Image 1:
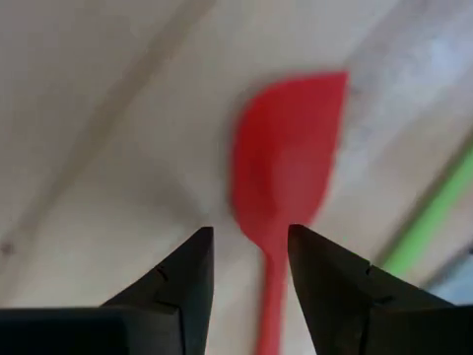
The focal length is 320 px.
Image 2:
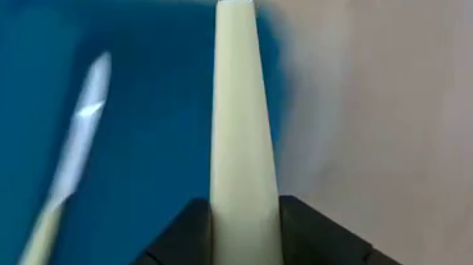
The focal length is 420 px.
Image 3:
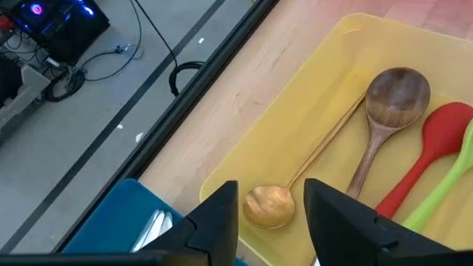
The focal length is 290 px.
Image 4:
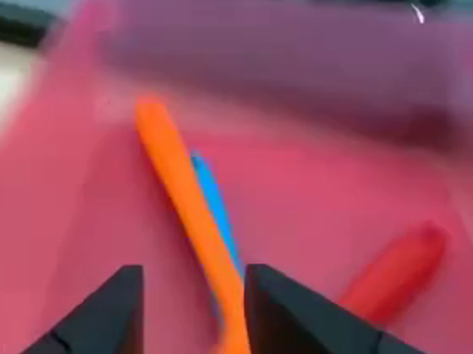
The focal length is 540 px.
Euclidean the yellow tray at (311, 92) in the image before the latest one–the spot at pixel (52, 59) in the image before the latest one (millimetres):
2342
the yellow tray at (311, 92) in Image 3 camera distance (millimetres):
321
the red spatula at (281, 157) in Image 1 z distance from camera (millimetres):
113
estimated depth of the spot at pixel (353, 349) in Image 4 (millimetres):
71
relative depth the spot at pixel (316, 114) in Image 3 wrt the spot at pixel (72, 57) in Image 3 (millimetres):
-1855
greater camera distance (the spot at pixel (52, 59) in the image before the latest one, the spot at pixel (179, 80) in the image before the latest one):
spot at pixel (52, 59) in the image before the latest one
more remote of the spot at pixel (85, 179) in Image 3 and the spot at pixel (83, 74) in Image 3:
spot at pixel (83, 74) in Image 3
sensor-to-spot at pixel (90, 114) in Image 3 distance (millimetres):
1822
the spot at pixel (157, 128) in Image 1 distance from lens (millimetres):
90
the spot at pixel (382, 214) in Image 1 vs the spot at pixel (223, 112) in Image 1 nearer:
spot at pixel (223, 112) in Image 1
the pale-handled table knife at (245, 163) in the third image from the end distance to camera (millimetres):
99
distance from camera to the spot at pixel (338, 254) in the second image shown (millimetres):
74
